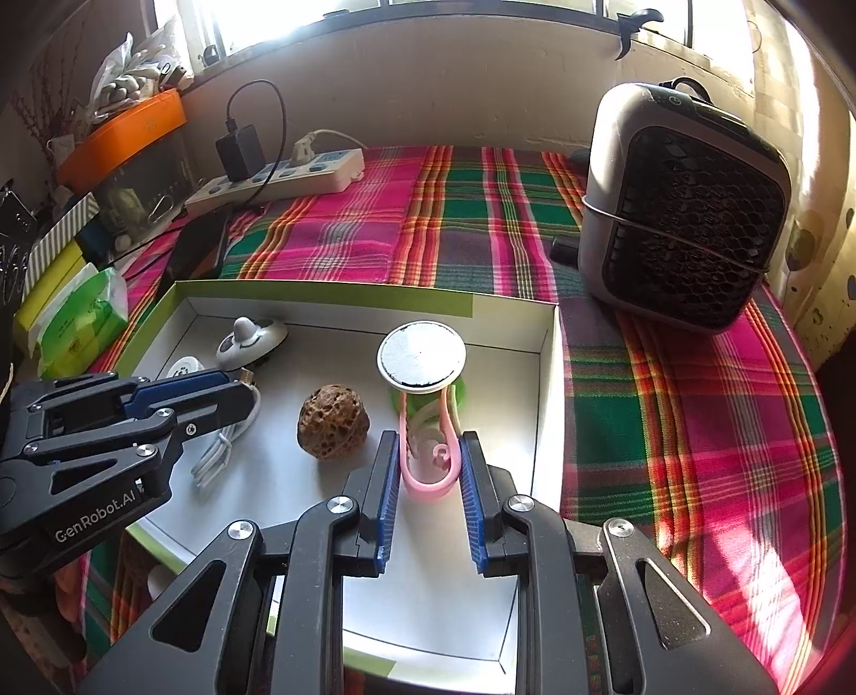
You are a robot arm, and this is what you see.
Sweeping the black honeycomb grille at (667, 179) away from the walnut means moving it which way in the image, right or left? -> right
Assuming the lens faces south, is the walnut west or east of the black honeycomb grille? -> east
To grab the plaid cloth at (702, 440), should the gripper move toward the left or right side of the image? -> right
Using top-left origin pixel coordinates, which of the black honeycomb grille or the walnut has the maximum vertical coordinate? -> the walnut
